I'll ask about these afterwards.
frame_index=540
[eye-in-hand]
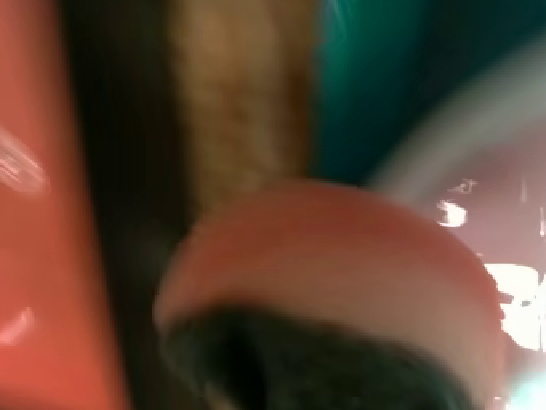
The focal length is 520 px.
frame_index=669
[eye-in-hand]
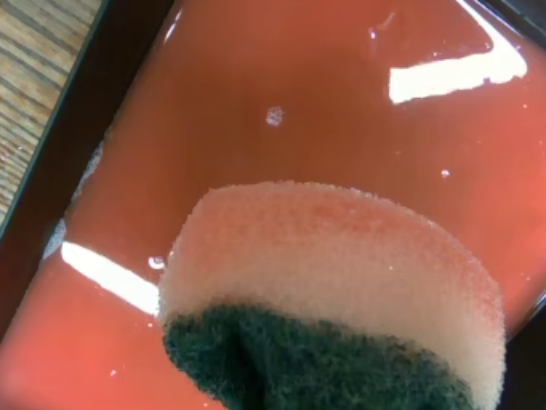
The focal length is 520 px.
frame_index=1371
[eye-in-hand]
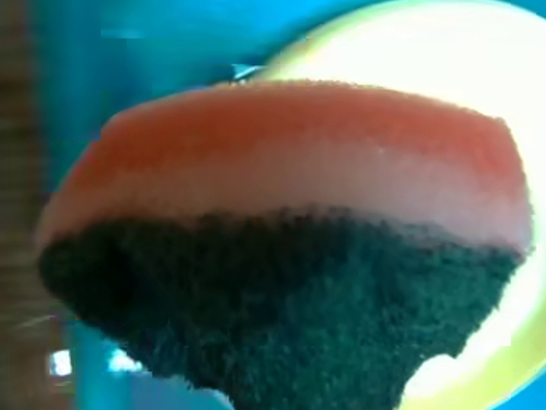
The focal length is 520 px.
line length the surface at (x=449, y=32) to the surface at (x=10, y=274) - 17.9 cm
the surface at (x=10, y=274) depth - 18.9 cm
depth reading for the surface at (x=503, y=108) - 20.1 cm
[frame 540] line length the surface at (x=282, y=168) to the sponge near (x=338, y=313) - 4.9 cm
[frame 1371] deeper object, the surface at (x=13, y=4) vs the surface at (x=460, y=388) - the surface at (x=460, y=388)
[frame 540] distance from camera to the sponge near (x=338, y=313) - 7.0 cm
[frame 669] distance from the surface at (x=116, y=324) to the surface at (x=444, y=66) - 16.0 cm
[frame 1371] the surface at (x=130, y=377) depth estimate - 20.8 cm
